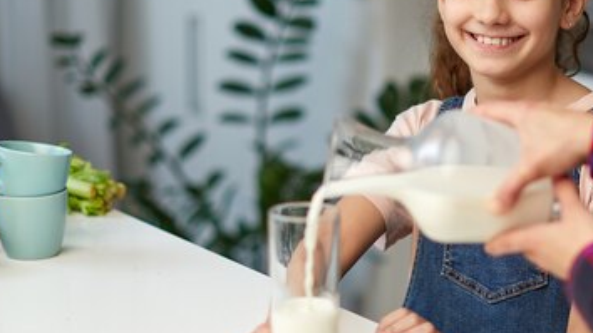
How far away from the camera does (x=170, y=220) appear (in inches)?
143

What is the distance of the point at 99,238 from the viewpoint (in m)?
2.00

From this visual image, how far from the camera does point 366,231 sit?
1895 mm

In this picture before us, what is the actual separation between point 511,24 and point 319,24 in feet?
5.85

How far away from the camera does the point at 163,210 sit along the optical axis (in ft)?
12.4

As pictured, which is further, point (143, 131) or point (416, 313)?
point (143, 131)

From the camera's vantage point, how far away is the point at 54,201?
1882 mm

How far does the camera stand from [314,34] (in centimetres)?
366

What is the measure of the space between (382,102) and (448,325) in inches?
55.6

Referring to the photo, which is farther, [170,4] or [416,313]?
[170,4]

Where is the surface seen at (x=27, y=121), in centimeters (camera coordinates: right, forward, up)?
(-71, 399, 12)

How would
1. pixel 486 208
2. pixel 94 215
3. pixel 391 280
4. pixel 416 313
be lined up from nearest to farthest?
1. pixel 486 208
2. pixel 416 313
3. pixel 94 215
4. pixel 391 280

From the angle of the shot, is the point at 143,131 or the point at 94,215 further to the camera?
the point at 143,131

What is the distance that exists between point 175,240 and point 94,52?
2118 mm

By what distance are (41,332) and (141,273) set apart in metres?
0.23

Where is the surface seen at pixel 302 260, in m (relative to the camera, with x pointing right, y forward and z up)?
(0.01, 1.43, -0.09)

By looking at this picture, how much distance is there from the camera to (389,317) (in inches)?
63.4

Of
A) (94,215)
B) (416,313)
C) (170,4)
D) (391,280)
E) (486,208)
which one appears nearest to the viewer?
(486,208)

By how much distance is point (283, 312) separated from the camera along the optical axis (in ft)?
4.74

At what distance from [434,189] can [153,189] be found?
2702mm

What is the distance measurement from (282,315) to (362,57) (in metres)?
2.10

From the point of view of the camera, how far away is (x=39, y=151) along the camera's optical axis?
1.95 m

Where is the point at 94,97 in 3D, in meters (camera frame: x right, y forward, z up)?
(-0.55, 4.06, 0.19)
